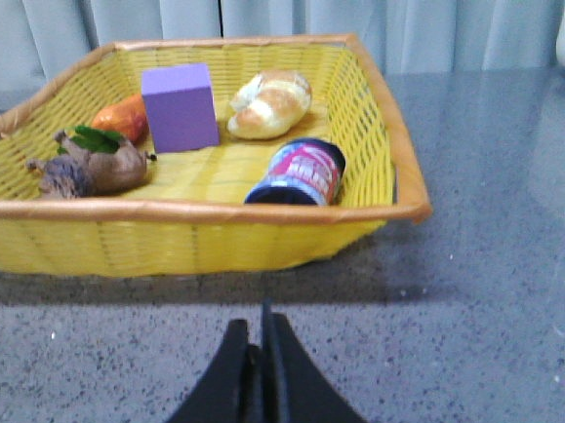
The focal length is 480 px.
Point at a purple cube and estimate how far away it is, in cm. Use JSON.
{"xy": [178, 95], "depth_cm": 41.3}
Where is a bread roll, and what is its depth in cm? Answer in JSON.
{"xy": [273, 101], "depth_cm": 43.1}
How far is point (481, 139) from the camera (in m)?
0.448
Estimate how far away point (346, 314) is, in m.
0.240
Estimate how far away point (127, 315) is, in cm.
25.0
